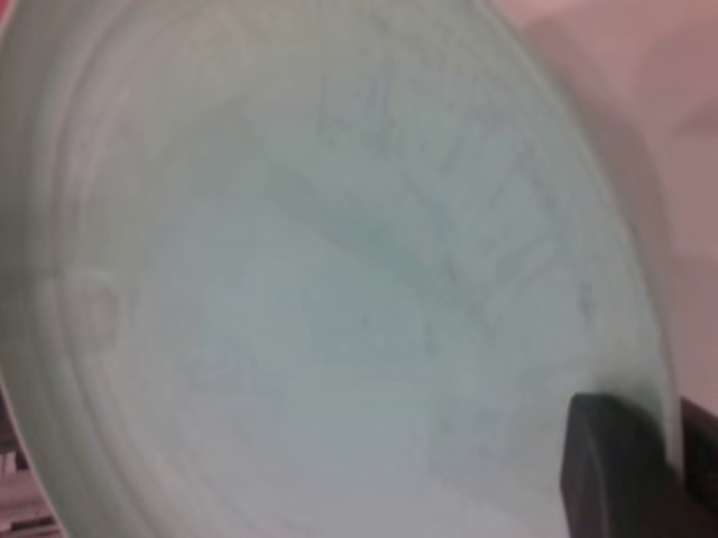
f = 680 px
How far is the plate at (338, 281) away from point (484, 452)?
It's about 52 mm.

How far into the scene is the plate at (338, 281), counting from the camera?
About 167 mm.

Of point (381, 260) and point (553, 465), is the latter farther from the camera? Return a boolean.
false

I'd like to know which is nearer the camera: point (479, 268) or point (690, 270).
It's point (479, 268).

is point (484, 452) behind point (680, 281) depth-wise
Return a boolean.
false

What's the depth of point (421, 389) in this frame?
It's roughly 158 mm from the lens.

